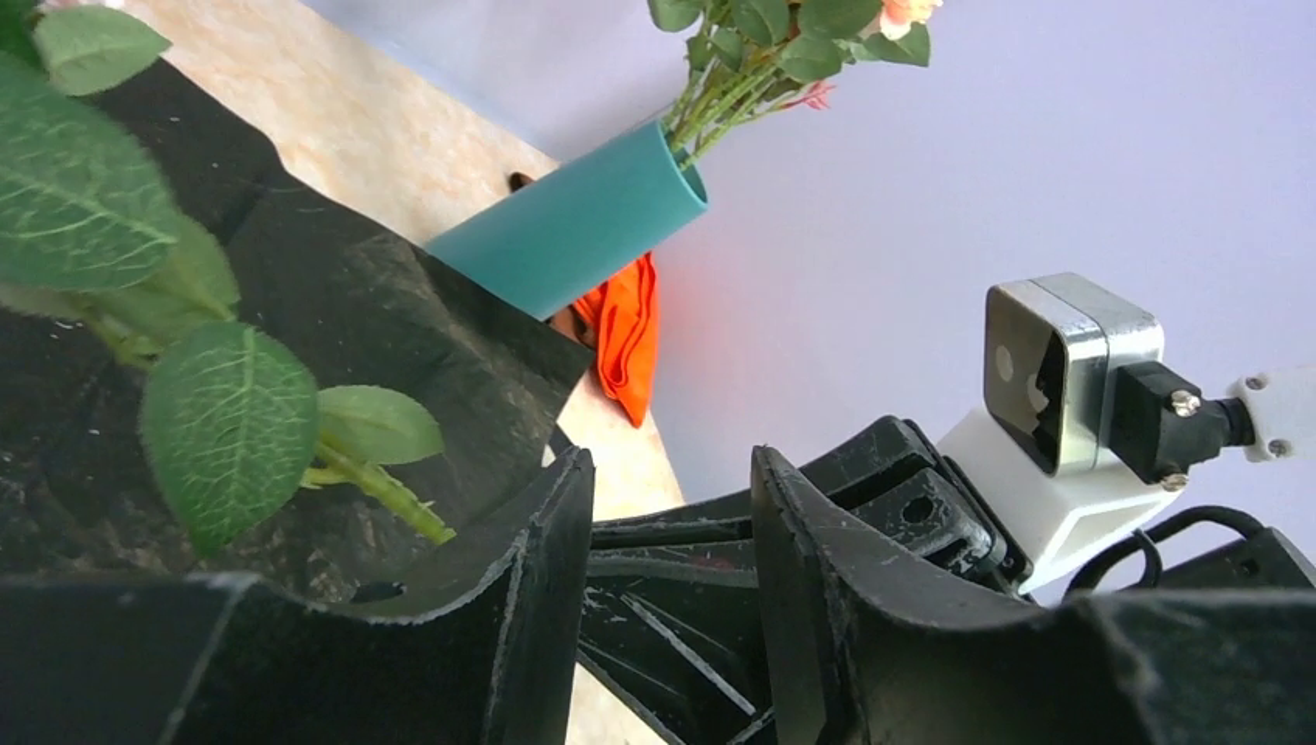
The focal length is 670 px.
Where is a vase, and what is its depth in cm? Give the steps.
Position in the image: (559, 236)
Edge pixels: (543, 178), (601, 281)
Size in the image = √((601 - 543)² + (281 - 178)²) = 118 px
Actual size ≈ 8.2 cm
Distance = focal length · actual size / size in the image = 670 · 8.2 / 118 = 46.6 cm
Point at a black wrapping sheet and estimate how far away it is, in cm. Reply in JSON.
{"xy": [385, 322], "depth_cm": 44.8}
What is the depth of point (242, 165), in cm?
39.5
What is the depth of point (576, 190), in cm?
45.6
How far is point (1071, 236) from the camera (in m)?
0.722
